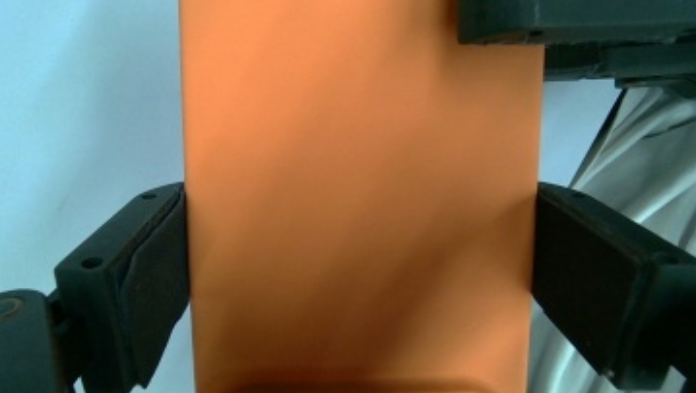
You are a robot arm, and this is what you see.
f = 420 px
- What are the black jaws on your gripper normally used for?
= They are used for gripping and holding objects.
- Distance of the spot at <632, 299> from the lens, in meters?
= 0.06
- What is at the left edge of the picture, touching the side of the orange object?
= A black gripper finger
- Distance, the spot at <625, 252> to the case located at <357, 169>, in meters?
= 0.05
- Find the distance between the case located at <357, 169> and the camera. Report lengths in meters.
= 0.08
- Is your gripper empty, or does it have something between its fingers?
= It has an orange object between its fingers.
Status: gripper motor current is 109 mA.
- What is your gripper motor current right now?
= My gripper motor current is 109 mA.
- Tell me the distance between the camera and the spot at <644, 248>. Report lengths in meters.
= 0.06
